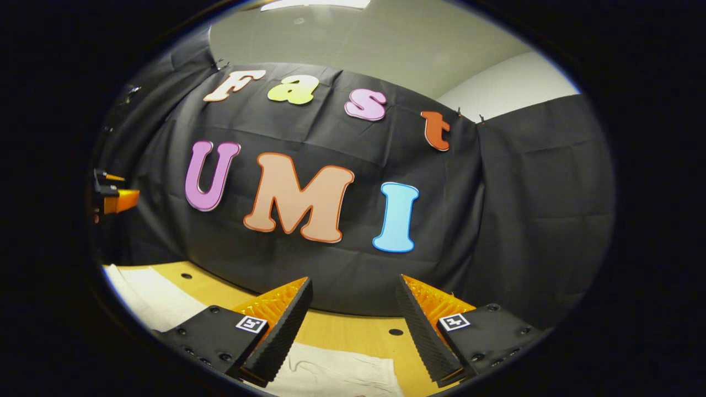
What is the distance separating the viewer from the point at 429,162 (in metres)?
0.736

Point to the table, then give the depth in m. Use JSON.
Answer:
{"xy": [353, 333], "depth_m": 0.452}

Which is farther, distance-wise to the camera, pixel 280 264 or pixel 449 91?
pixel 449 91

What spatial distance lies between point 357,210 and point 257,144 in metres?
0.486

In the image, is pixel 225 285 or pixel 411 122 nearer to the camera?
pixel 225 285

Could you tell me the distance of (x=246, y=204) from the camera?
553 millimetres

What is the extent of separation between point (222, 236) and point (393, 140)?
32.05 inches

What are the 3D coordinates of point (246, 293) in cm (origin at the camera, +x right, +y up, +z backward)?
(-44.2, -42.3, -53.4)

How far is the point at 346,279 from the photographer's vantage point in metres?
0.602

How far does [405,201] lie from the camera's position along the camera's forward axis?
2.209 ft

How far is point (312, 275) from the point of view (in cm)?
59.0

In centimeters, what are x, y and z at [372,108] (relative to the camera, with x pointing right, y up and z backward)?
(8.2, 48.3, -68.6)

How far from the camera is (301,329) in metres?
0.418

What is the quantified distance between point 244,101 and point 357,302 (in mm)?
1105

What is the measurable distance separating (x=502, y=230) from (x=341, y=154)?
33.76 inches

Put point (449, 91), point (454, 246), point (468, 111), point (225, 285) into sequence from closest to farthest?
point (225, 285)
point (454, 246)
point (468, 111)
point (449, 91)

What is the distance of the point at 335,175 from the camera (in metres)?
0.622

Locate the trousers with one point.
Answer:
(336, 375)

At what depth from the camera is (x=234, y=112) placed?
1.783ft
